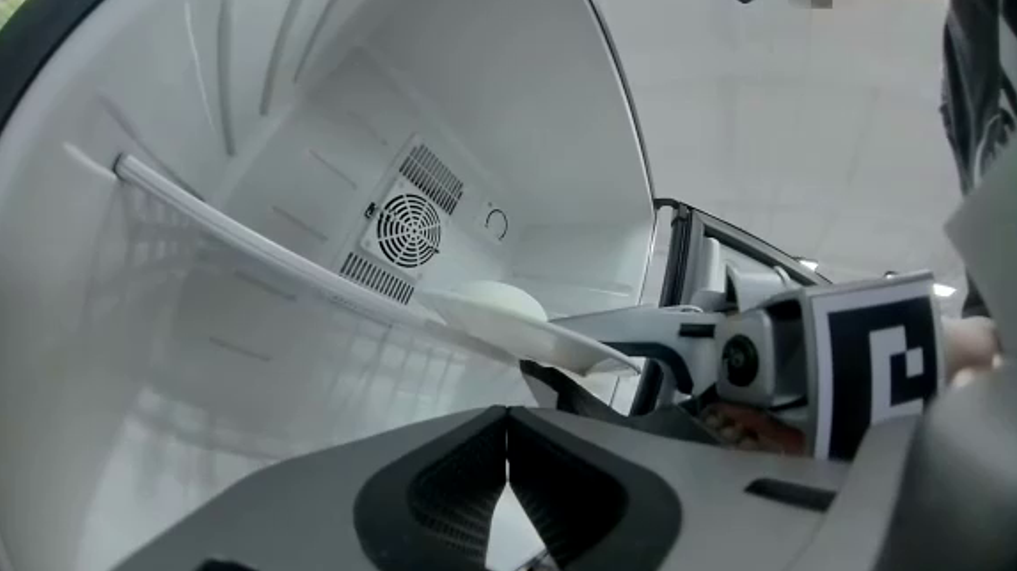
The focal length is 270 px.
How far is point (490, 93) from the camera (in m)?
0.234
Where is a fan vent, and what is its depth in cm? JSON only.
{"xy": [419, 167], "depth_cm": 28.8}
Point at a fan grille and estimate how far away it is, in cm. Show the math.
Location: (409, 227)
Edge pixels: (409, 194), (409, 268)
Size in pixels = 268 - 194 = 74 px
Actual size ~ 8.3 cm
Depth = focal length * actual size / size in pixels = 270 * 8.3 / 74 = 30.3 cm
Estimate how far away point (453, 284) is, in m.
0.348
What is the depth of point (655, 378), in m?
0.245
